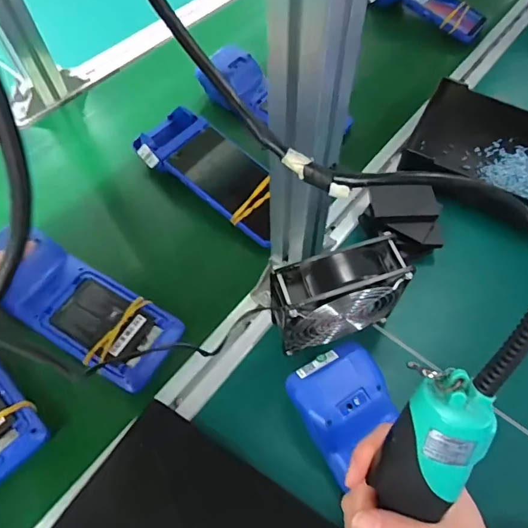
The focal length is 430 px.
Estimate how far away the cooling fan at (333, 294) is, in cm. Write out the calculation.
Endpoints: (271, 316), (414, 269)
Physical size ≈ 14.3 cm
Apparent size = √((414 − 271)² + (316 − 269)²) = 151 px
Depth = focal length × physical size / apparent size = 430 × 14.3 / 151 = 40.7 cm
